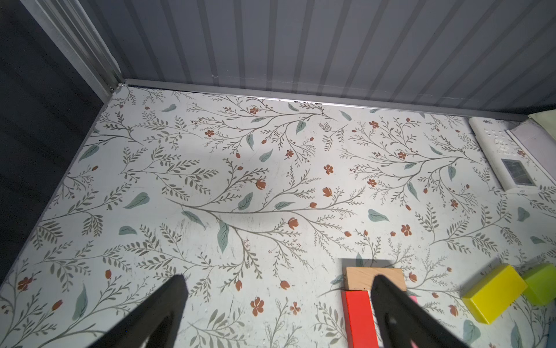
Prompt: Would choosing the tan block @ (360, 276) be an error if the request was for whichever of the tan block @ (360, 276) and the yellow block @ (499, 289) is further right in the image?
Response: Yes

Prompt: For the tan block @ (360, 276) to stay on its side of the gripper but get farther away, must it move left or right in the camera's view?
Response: Right

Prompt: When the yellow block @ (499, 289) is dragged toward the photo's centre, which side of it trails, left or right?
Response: Right

